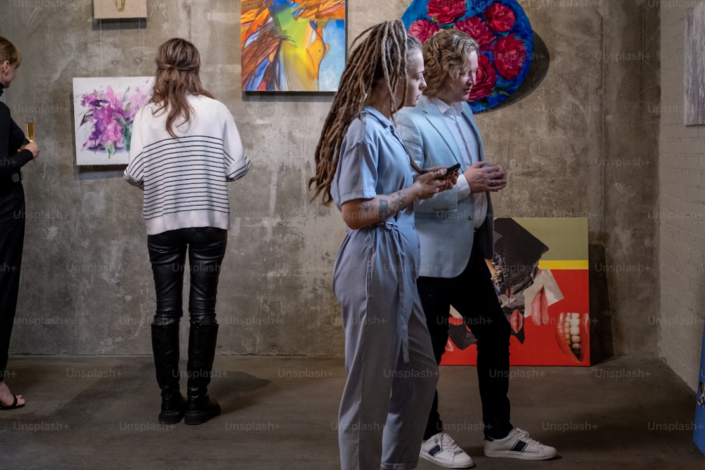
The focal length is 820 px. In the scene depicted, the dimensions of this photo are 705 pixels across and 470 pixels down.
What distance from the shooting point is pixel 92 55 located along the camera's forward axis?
5.01 meters

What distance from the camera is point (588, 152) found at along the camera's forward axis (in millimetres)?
4762

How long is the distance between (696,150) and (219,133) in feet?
7.78

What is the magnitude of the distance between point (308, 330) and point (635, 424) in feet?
6.75

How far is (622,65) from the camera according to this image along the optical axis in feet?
15.5

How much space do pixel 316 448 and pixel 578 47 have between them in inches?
109

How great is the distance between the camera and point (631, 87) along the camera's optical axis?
4.72m

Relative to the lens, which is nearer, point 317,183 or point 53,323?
point 317,183

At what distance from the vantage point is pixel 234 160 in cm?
384

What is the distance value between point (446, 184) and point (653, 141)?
2.74 meters

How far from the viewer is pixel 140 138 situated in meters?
3.79

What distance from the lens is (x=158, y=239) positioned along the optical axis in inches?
148

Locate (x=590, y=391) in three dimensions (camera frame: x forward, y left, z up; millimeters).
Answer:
(4198, -1222, -801)

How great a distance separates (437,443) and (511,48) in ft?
7.93

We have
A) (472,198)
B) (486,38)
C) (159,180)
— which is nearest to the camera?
(472,198)

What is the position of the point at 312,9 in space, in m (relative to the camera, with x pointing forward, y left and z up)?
(4.78, 0.23, 1.31)

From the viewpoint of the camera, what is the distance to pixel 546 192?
15.8 ft

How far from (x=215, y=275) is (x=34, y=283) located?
182 cm

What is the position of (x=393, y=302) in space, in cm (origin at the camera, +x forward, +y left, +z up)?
(240, -12, -20)

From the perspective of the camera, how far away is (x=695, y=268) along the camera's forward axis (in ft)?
13.5

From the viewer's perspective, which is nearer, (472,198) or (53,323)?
(472,198)

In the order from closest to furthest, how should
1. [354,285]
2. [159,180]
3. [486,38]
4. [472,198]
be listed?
[354,285], [472,198], [159,180], [486,38]

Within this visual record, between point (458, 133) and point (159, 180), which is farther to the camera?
point (159, 180)
